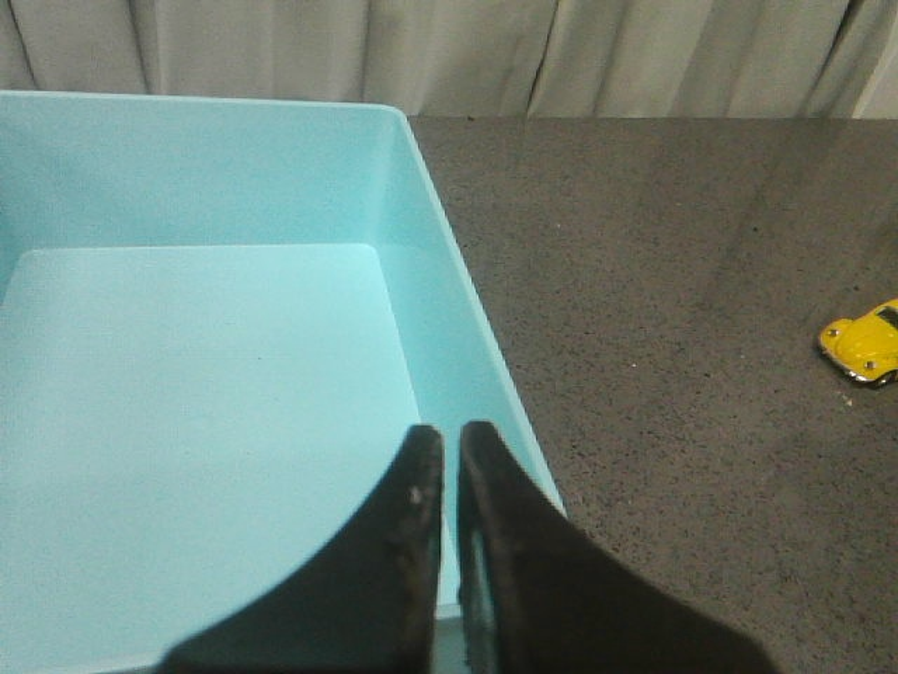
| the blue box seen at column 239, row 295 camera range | 42cm. |
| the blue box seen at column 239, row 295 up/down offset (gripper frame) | Down 7cm. |
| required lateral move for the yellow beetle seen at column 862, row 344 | Right. |
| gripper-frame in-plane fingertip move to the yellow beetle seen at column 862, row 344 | Right 27cm, down 11cm. |
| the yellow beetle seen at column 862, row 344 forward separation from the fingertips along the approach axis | 32cm. |
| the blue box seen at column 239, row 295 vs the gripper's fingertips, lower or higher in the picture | Higher. |
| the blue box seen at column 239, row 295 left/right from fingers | Left 12cm. |
